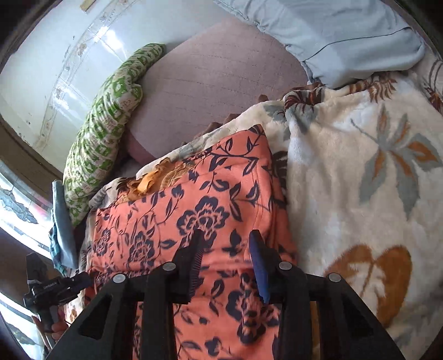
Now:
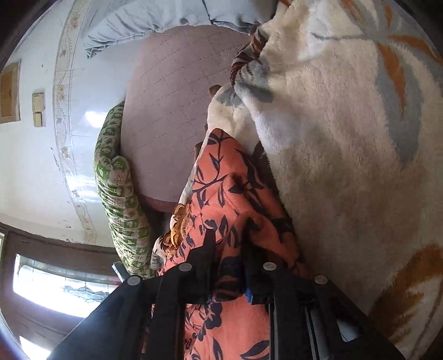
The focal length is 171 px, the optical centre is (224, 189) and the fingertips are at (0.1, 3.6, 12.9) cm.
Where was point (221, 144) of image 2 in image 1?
[260, 136]
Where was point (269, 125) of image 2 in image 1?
[300, 146]
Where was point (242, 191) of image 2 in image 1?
[268, 173]
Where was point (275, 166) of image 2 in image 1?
[292, 170]
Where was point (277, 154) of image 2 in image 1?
[298, 164]
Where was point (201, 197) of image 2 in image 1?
[216, 161]
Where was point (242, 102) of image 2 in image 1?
[284, 122]
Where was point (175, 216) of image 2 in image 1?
[159, 166]
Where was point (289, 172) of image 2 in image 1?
[299, 177]
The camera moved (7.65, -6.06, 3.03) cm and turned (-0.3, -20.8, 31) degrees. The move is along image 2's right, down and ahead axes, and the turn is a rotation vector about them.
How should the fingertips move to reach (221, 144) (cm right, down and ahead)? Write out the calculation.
Match in image 1: (260, 136)
Lens distortion: small
With the camera's turn undone = (260, 136) rotated by (0.3, 20.8, -31) degrees = (291, 99)
Parallax in x = 291 - 221 = 70 px
Pixels from centre = 291 - 224 = 67 px
Depth = (focal length * move right - pixels from centre * move ahead) / parallax = (171 * 7.65 - 67 * 3.03) / 70 = (1308.15 - 203.01) / 70 = 1105.14 / 70 = 15.8 cm
Right of the camera = (x - centre x) * depth / focal length = (221 - 224) * 15.8 / 171 = -0.3 cm
Down from the camera = (y - centre y) * depth / focal length = (144 - 189) * 15.8 / 171 = -4.2 cm
Offset = (right, down, depth) - fingertips = (-0.3, -4.2, 15.8) - (0.1, 3.6, 12.9) = (-0.4, -7.8, 2.9) cm
Between the fingers? no
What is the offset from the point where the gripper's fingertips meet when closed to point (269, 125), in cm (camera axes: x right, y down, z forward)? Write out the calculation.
Match in image 1: (300, 146)
Lens distortion: small
With the camera's turn undone = (300, 146) rotated by (0.3, 20.8, -31) degrees = (343, 75)
Parallax in x = 343 - 269 = 74 px
Pixels from centre = 343 - 224 = 119 px
Depth = (focal length * move right - pixels from centre * move ahead) / parallax = (171 * 7.65 - 119 * 3.03) / 74 = (1308.15 - 360.57) / 74 = 947.58 / 74 = 12.8 cm
Right of the camera ≈ 3.7 cm
Down from the camera ≈ -5.2 cm
Offset = (right, down, depth) - fingertips = (3.7, -5.2, 12.8) - (0.1, 3.6, 12.9) = (3.6, -8.8, -0.1) cm
Between the fingers? no
